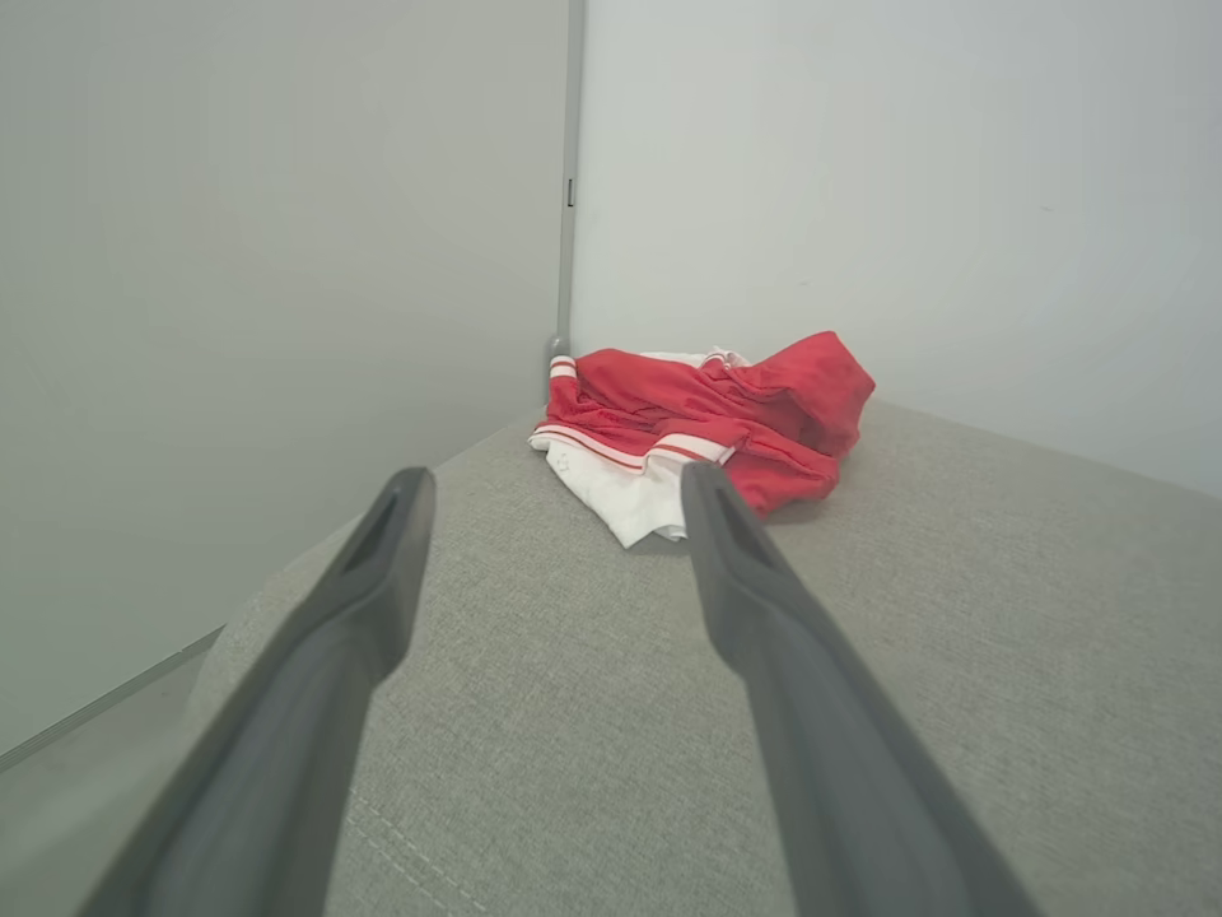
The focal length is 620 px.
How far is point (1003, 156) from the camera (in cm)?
57.6
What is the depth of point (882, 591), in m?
0.304
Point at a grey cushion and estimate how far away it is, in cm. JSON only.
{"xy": [1129, 641], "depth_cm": 27.5}
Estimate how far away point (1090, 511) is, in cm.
36.9
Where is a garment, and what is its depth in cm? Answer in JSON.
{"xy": [654, 412], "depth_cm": 39.2}
